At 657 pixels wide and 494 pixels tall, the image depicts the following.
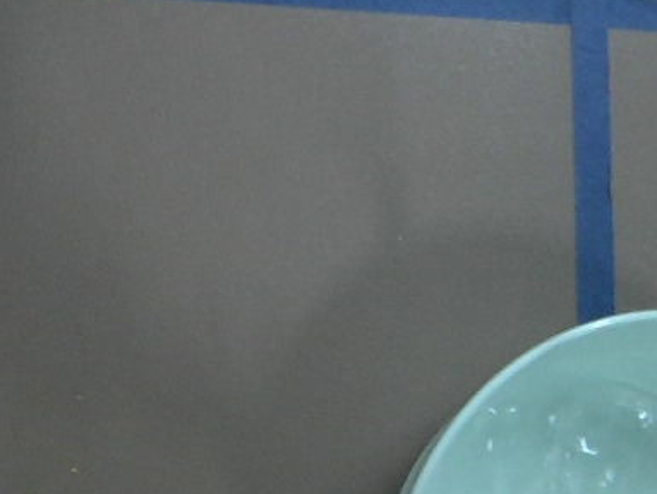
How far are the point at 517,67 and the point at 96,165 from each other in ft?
0.36

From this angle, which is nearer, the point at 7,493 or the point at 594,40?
the point at 7,493

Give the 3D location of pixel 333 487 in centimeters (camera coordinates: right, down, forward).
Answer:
(0.1, 5.7, 19.2)

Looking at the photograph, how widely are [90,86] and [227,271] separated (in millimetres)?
56

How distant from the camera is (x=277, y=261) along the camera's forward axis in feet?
0.64

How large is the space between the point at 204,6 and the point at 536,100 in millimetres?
88

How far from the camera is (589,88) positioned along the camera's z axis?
20.8cm

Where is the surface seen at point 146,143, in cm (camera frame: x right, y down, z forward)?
(-4.4, -2.5, 19.3)

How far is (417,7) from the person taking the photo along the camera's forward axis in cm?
20.3

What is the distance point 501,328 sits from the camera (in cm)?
19.9

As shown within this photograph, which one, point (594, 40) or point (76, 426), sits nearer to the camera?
point (76, 426)

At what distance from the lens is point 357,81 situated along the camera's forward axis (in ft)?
0.66

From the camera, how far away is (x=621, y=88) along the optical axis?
20.9 centimetres

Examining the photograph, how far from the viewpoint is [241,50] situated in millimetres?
197

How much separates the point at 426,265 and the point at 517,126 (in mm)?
44

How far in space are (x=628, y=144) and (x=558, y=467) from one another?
0.08 m

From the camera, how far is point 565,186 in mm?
203

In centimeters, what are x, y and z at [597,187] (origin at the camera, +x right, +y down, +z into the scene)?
(6.9, -1.5, 20.5)

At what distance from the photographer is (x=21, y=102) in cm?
19.0
